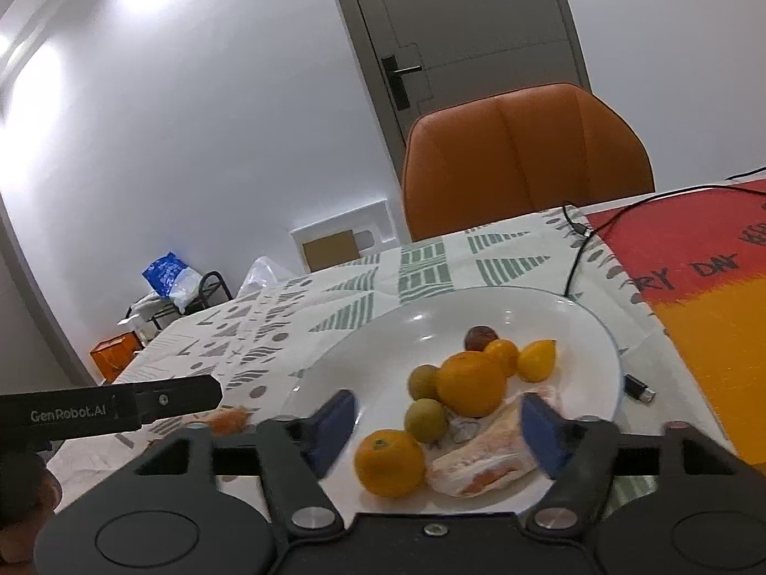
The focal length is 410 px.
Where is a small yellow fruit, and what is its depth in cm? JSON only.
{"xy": [536, 363], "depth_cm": 24.0}
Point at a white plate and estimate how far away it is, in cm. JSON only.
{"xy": [369, 363], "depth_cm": 29.6}
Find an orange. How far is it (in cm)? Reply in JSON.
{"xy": [388, 460], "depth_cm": 19.5}
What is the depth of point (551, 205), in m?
0.761
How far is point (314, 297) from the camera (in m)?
0.485
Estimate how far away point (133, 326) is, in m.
1.754
